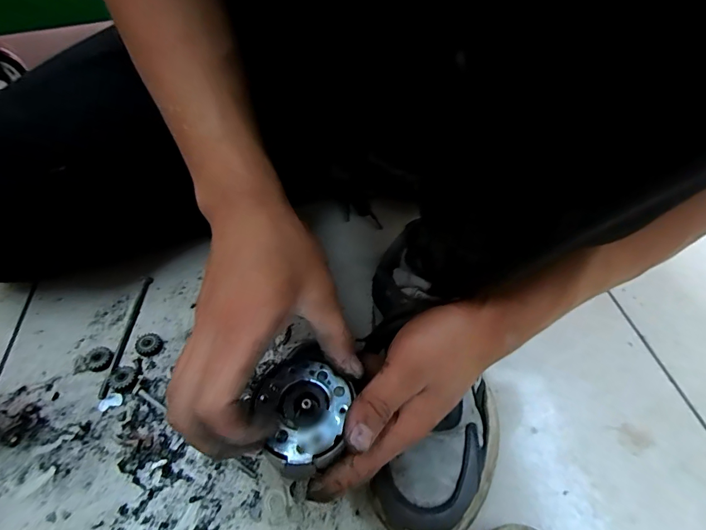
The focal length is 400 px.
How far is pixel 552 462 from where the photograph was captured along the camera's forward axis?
13.18 inches

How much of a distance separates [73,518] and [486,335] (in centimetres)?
30.7

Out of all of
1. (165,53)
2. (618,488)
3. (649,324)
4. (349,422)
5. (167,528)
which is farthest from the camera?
(649,324)

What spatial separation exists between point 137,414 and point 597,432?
394 mm

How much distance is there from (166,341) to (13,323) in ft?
0.46

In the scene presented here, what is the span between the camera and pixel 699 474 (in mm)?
336

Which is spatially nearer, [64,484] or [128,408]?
[64,484]

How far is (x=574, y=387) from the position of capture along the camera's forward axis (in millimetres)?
380

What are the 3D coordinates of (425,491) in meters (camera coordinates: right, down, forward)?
(0.049, 0.152, 0.270)

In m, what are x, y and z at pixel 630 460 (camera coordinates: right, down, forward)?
(0.237, 0.167, 0.340)

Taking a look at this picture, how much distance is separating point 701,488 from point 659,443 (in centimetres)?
4.0

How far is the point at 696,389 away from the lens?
385 millimetres

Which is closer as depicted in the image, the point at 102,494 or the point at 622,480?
the point at 102,494

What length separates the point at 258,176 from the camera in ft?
0.80

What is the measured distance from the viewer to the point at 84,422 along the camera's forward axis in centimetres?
32.4

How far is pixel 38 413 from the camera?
325 millimetres

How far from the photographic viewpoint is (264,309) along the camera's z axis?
205 mm

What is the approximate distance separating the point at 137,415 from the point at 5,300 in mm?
187

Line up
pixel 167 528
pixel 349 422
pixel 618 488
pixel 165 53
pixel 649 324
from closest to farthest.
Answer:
pixel 349 422 → pixel 165 53 → pixel 167 528 → pixel 618 488 → pixel 649 324

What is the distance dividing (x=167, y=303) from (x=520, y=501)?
1.186 feet

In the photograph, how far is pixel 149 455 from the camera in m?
0.31

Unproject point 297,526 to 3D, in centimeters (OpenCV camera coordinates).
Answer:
(-4.0, 18.8, 29.0)

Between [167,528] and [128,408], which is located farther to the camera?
[128,408]
